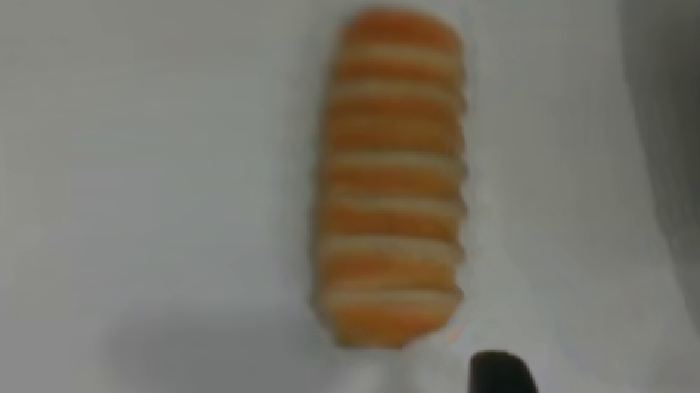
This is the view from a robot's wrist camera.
Does the bread at (392, 170) surpass 10 centimeters in width?
No
real length of the bread at (392, 170)?
About 14.7 centimeters
Please report the distance between the lens and the bread at (392, 170).
About 37.4 centimeters
